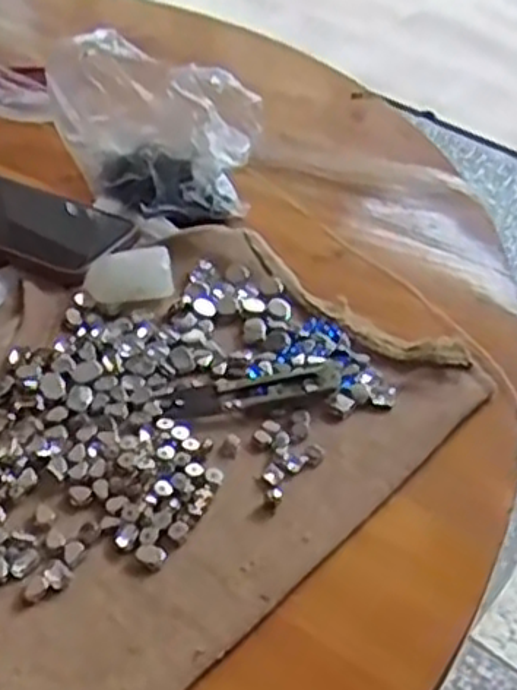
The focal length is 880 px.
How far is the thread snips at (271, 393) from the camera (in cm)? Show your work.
Opposite edges: (164, 404), (356, 370)
Real span ≈ 11.1 cm
Apparent span = sqrt((356 - 164)^2 + (404 - 370)^2) = 195 px
Distance = focal length * real span / apparent span = 880 * 11.1 / 195 = 50.1 cm
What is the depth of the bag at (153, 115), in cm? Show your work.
Opposite edges: (53, 121), (262, 121)
Real span ≈ 14.4 cm
Apparent span = 262 - 53 = 209 px
Distance = focal length * real span / apparent span = 880 * 14.4 / 209 = 60.6 cm
